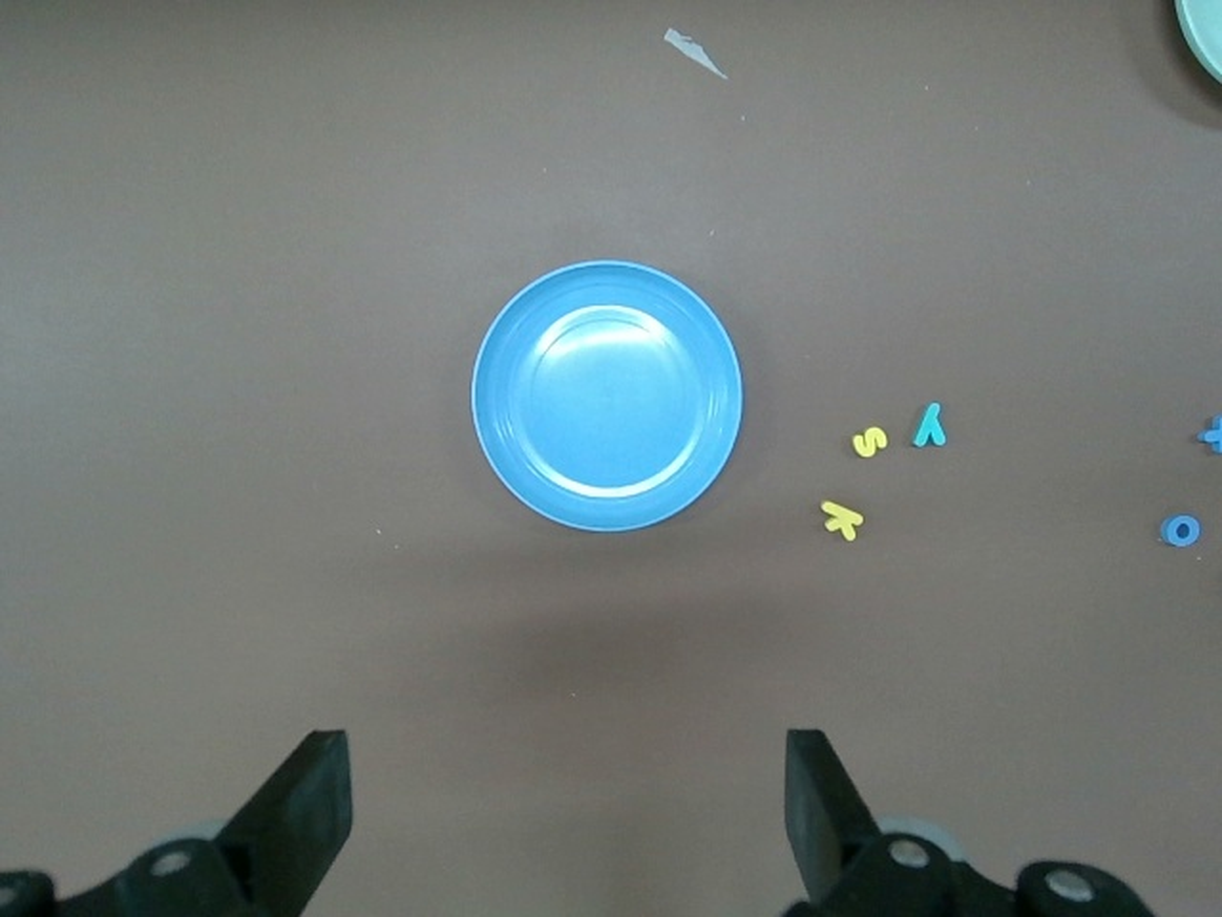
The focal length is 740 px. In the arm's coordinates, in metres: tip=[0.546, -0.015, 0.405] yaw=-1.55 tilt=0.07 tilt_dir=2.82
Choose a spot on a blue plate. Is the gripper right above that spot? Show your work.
Blue plate: at (608, 383)
Where the gripper would land: (616, 465)
Gap right in the picture ≈ -0.005 m
Gap up in the picture ≈ 0.062 m
Picture right, in the arm's axes = (cos(yaw), sin(yaw)) = (cos(-1.55), sin(-1.55)) = (0.021, -1.000)
Picture up, in the arm's axes = (-sin(yaw), cos(yaw)) = (1.000, 0.021)
Move = gap right × picture right + gap up × picture up = -0.005 × (0.021, -1.000) + 0.062 × (1.000, 0.021) = (0.062, 0.006) m
New position = tip + move = (0.546, -0.015) + (0.062, 0.006) = (0.608, -0.009) m
Length of the move = √(0.062² + 0.006²) = 0.062 m
Lined up (within 0.02 m)? 0.062 ≥ 0.02, so no
